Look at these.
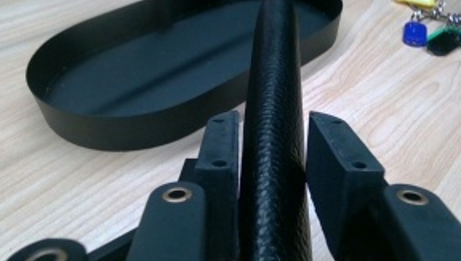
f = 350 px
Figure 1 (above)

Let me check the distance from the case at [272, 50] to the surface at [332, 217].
approx. 9.9cm
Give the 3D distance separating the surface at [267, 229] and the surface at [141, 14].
approx. 30.4cm
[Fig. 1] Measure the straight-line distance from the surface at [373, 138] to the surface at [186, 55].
approx. 17.7cm
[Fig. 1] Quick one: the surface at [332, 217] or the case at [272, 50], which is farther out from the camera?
the case at [272, 50]
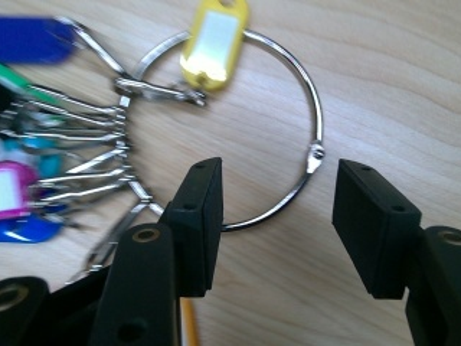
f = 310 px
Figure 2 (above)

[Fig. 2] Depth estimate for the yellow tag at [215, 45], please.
approx. 13.1cm
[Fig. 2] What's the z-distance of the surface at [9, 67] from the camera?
approx. 13.7cm
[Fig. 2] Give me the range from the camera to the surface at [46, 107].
approx. 12.7cm
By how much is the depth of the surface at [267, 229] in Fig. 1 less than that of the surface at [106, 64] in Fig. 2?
5.6cm
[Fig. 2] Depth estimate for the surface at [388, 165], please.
approx. 13.2cm
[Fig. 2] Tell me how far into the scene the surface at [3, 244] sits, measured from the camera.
approx. 12.9cm
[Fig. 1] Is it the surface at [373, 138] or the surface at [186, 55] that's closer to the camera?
the surface at [373, 138]
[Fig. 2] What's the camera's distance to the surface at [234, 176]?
approx. 13.1cm
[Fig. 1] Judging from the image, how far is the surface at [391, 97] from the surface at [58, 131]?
approx. 24.8cm
